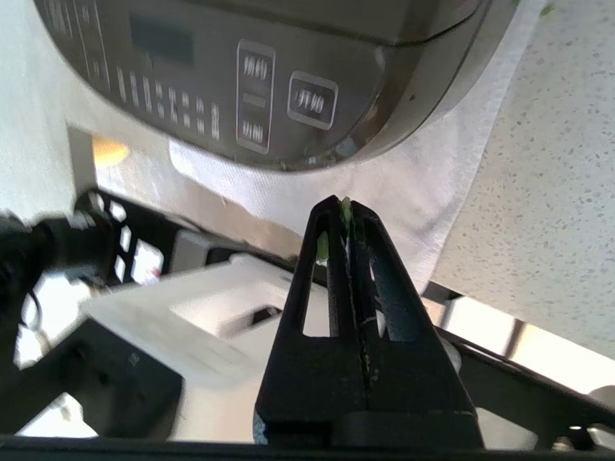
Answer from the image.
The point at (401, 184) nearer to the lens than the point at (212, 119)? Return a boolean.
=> False
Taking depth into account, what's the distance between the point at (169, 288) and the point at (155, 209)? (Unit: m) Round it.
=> 0.25 m.
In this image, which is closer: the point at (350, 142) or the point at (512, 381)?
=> The point at (350, 142).
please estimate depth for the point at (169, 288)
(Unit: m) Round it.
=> 0.35 m.
